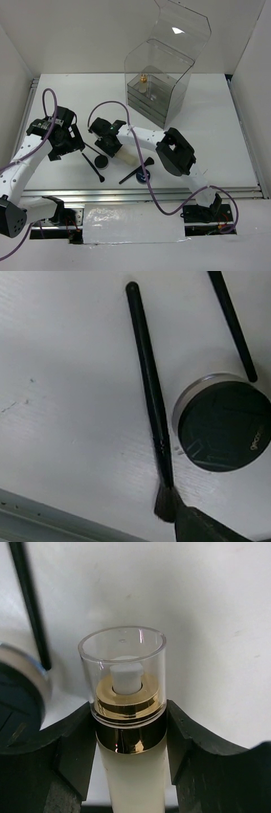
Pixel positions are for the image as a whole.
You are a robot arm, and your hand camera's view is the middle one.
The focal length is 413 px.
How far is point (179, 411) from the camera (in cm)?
27.5
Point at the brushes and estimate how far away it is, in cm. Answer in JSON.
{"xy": [147, 389], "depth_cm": 27.4}
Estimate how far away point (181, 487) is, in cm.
31.7
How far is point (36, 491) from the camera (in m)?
0.315
